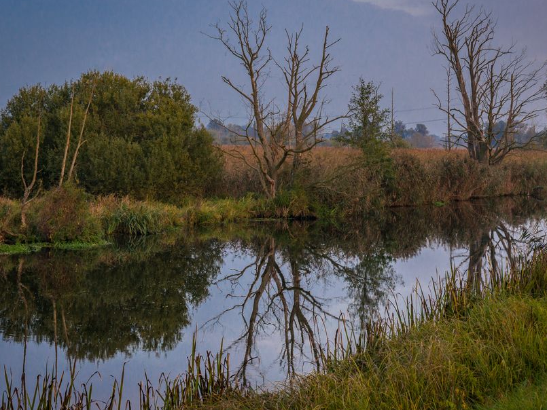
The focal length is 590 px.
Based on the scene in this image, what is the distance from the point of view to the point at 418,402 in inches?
182

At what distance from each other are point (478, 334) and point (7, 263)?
415 inches

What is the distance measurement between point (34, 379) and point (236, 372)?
219 cm

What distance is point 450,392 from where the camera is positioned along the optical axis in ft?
16.5

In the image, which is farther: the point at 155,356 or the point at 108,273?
the point at 108,273

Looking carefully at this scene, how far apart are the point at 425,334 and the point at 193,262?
8.18 meters

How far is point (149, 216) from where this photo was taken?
18649mm

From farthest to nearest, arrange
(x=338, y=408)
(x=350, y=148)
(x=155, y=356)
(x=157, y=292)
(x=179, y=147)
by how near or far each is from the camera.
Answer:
(x=350, y=148) > (x=179, y=147) > (x=157, y=292) > (x=155, y=356) > (x=338, y=408)

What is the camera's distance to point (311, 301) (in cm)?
1034

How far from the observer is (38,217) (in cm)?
1579

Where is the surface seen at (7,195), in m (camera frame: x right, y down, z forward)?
(-9.55, -0.33, 21.52)

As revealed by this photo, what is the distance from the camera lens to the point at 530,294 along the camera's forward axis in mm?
7673

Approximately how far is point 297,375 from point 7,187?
1927cm

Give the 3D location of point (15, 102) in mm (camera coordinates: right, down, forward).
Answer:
(-9956, -3982, 23105)

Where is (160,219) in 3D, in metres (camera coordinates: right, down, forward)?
(-3.65, 0.47, 19.30)

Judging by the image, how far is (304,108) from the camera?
76.1 feet

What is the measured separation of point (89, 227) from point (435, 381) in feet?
42.9

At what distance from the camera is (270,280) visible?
12.2 m

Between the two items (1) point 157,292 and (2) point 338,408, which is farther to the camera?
(1) point 157,292

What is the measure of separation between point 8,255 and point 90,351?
7.67m

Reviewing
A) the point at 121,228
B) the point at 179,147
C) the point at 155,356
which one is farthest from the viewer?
the point at 179,147

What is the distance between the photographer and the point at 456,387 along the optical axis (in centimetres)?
512

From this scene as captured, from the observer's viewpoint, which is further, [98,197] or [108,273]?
[98,197]
